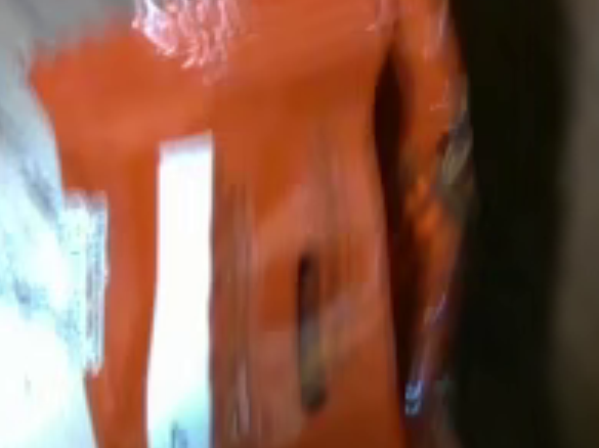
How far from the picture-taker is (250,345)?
0.093 meters

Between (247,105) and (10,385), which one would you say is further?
(10,385)

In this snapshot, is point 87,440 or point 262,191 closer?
point 262,191

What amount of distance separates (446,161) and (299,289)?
17mm

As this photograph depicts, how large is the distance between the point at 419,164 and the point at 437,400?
22 millimetres

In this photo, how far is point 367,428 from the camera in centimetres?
8.8

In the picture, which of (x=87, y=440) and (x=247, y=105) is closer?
(x=247, y=105)

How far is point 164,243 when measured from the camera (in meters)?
0.098

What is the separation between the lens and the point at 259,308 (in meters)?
0.092

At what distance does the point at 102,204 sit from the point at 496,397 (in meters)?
0.049

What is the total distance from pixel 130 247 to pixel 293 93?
0.92 inches

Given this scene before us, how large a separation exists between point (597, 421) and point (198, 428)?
0.046 meters

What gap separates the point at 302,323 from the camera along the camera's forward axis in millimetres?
90

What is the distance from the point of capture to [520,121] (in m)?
0.110

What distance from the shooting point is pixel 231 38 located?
9.3 cm

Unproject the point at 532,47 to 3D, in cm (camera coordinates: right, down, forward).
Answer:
(2.5, -1.8, 10.9)

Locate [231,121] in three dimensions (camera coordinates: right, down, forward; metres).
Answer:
(-0.006, -0.009, 0.094)

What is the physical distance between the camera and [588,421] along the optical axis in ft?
0.364

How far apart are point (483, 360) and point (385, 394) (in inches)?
1.12

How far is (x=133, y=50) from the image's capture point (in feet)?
0.323

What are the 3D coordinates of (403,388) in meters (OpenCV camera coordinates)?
(0.009, 0.015, 0.089)
